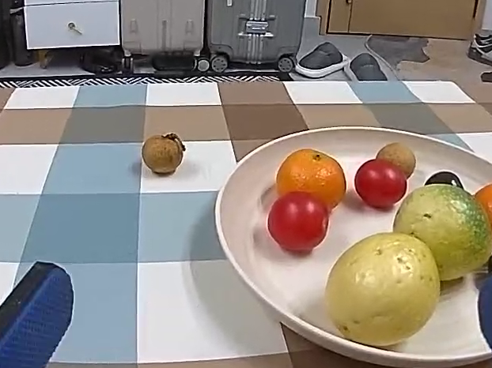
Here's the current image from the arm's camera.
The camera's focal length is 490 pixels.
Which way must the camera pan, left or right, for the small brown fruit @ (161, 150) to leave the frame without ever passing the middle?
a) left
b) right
b
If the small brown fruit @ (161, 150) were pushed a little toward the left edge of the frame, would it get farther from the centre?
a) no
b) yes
b
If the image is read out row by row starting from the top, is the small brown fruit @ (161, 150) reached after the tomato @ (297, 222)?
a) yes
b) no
b
